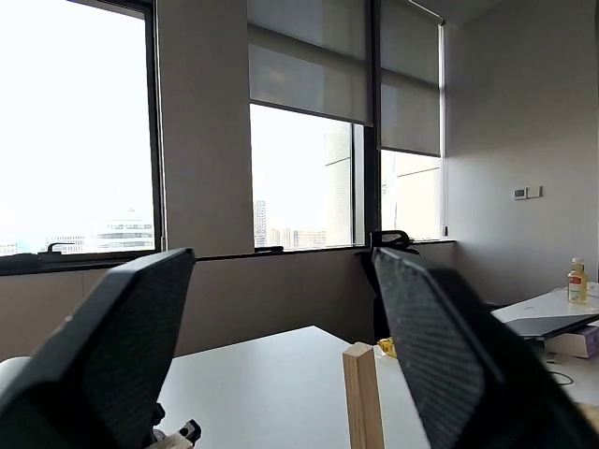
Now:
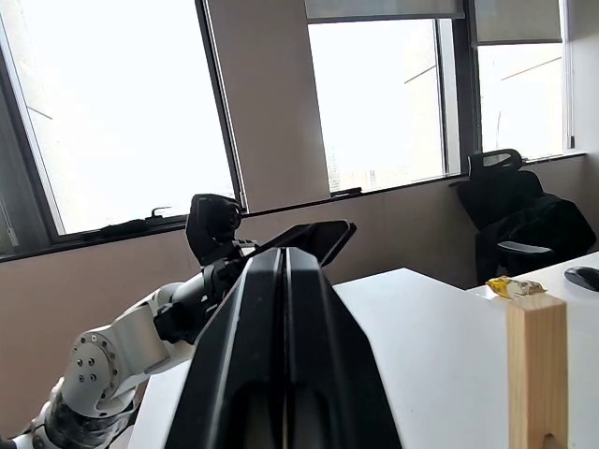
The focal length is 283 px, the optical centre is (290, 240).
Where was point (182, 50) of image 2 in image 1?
[124, 94]
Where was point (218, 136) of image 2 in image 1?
[147, 178]
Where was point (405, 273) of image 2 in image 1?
[313, 331]
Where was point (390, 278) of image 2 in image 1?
[300, 335]
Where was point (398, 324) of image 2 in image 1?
[301, 379]
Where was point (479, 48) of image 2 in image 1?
[382, 151]
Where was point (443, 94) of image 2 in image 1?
[354, 179]
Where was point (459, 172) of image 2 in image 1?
[363, 244]
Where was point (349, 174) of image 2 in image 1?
[275, 232]
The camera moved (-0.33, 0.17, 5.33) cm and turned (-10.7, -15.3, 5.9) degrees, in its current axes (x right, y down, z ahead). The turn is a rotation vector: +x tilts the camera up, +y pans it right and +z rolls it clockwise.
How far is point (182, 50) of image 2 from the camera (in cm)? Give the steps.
Same point in image 1: (124, 94)
Lens distortion: small
With the camera's turn undone = (124, 94) rotated by (10.7, 15.3, -5.9) degrees = (186, 58)
Parallax in y = 58 - 50 = 8 px, too small to triangulate
Depth by eye ≈ 132.1 cm
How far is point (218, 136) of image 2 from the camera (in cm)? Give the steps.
Same point in image 1: (147, 178)
Lens distortion: small
With the camera's turn undone = (147, 178) rotated by (10.7, 15.3, -5.9) degrees = (220, 139)
Parallax in y = 139 - 136 = 3 px, too small to triangulate
Depth by eye ≈ 140.8 cm
